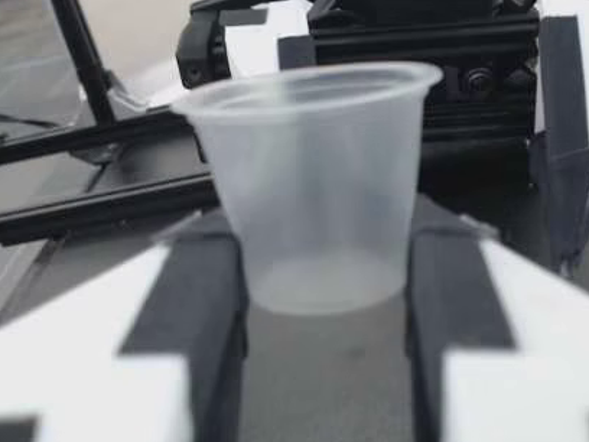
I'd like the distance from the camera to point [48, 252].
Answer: roughly 0.688 m
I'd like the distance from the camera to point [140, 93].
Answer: roughly 0.921 m
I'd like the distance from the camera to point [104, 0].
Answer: roughly 0.880 m
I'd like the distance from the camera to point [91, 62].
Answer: roughly 0.863 m
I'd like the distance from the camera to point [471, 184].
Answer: roughly 0.608 m
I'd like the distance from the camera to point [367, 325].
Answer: roughly 0.490 m
